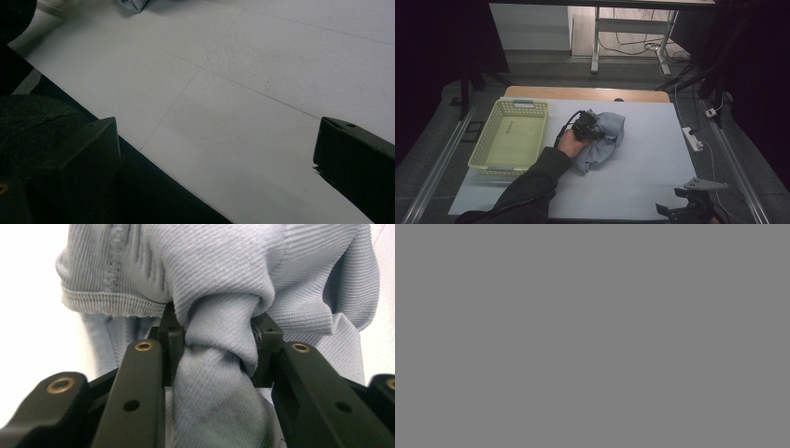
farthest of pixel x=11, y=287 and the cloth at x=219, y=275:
pixel x=11, y=287
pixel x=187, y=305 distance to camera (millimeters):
78
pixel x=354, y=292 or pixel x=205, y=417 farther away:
pixel x=354, y=292
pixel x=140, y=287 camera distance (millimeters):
98
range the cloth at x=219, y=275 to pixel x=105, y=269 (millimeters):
59
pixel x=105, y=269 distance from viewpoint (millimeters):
97
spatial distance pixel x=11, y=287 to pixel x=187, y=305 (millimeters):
154
